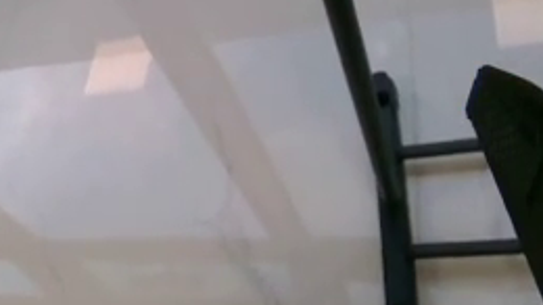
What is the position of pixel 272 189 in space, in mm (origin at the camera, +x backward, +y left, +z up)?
(-1036, 1, -52)

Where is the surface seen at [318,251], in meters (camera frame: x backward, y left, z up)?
(-0.975, -0.060, -0.133)

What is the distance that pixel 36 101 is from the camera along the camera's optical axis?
4.027 feet

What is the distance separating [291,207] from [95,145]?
363 mm

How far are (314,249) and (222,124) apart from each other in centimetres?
26.0

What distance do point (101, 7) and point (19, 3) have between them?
0.206 meters

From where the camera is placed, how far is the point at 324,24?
114.8cm

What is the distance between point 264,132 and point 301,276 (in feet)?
0.782

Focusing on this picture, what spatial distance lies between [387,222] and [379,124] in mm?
205

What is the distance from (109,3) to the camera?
1.299m

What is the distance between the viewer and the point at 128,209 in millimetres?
1075

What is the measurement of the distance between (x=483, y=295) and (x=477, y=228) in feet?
0.286

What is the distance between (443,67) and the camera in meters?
1.063

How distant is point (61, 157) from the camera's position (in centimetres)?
115.4

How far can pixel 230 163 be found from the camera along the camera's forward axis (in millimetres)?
1073

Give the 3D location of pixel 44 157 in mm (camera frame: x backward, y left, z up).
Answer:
(-1161, 395, -10)

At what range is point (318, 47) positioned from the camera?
1133mm

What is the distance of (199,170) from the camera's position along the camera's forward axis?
1080 mm
